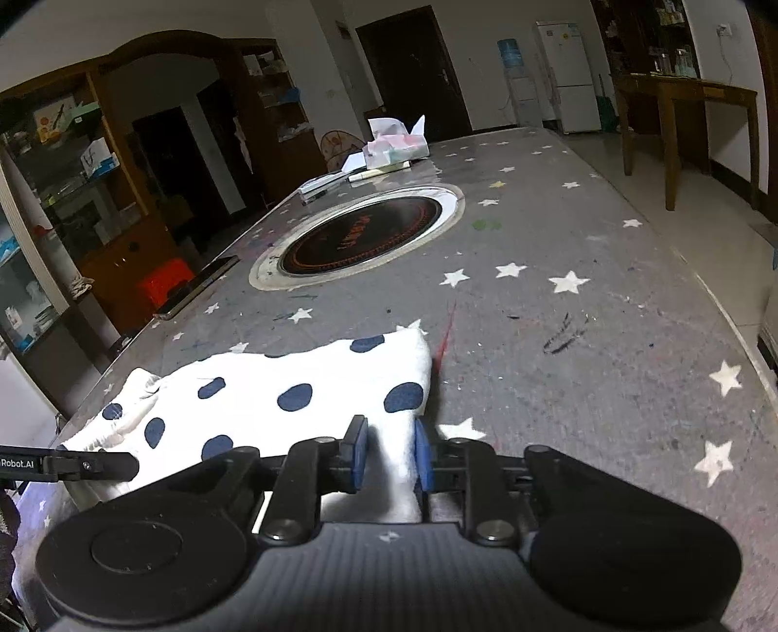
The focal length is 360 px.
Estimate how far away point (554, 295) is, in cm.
23.7
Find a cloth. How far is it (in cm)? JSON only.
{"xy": [222, 402], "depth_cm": 18.6}
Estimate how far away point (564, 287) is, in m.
0.241
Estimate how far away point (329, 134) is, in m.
3.778
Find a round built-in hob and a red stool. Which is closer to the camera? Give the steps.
Round built-in hob: pixel (360, 236), depth ≈ 46.7 cm
Red stool: pixel (174, 272), depth ≈ 178.1 cm
Depths: 46.7 < 178.1
Closer: round built-in hob
